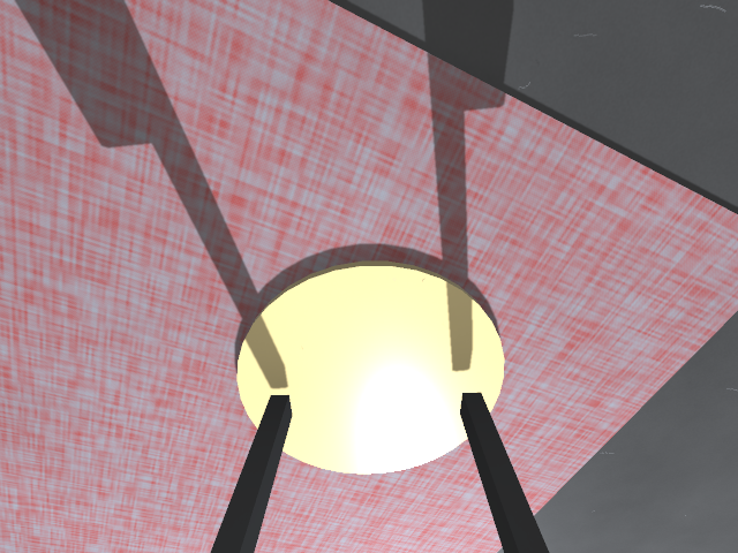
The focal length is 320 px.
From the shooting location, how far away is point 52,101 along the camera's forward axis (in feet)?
0.264

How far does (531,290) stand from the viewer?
0.358ft

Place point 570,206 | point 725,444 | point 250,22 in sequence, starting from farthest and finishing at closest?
point 725,444, point 570,206, point 250,22

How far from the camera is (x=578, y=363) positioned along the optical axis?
0.405 feet

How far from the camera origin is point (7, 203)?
0.296ft

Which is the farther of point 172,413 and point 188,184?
point 172,413

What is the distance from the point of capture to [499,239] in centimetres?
10.1

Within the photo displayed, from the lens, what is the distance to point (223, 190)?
0.299 ft

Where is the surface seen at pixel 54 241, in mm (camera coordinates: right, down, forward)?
(-94, -11, 95)

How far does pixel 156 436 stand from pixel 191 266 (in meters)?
0.081

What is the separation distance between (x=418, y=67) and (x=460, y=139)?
2.1 centimetres

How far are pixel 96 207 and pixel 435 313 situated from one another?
107mm

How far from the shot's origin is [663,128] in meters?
0.091

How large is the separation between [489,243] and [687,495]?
7.47 inches

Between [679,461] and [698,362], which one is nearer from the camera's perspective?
[698,362]

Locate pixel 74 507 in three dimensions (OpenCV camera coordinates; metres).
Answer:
(-0.136, 0.106, 0.146)

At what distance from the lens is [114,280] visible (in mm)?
101
